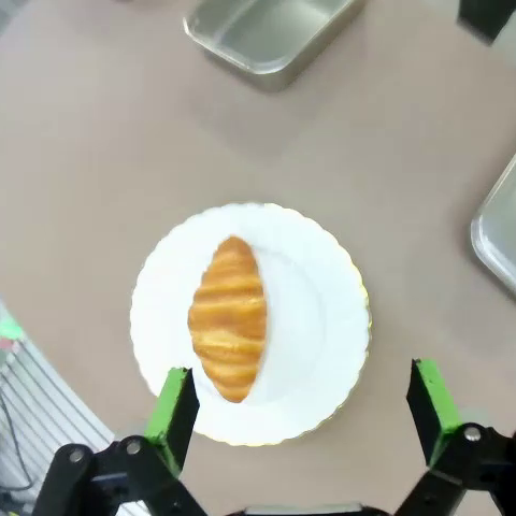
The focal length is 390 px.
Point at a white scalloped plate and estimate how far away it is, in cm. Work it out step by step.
Pixel: (315, 312)
Edge pixels: (250, 203), (250, 445)
Span in the image = 445 - 203 = 242 px
Real span: about 22.3 cm
Depth = focal length * real span / span in the image = 390 * 22.3 / 242 = 35.9 cm
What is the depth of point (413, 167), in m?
0.343
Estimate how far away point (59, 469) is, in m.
0.080
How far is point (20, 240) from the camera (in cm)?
39.5
